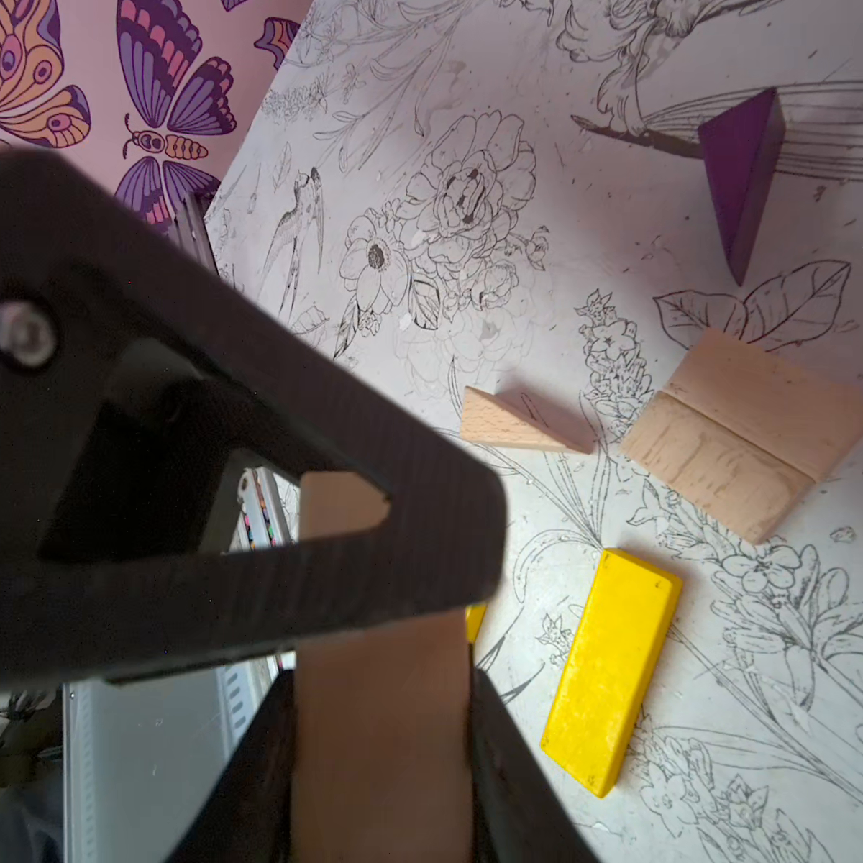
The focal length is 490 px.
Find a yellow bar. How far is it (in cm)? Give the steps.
Location: (634, 595)
Opposite edges: (573, 776), (645, 562)
Apparent size = √((645 − 573)² + (776 − 562)²) = 226 px
Physical size ≈ 9.2 cm
Depth = focal length × physical size ÷ apparent size = 490 × 9.2 ÷ 226 = 19.9 cm
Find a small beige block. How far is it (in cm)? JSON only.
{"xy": [735, 480], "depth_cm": 18.5}
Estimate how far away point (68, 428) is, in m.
0.065
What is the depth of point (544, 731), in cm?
23.6
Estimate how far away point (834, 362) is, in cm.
18.1
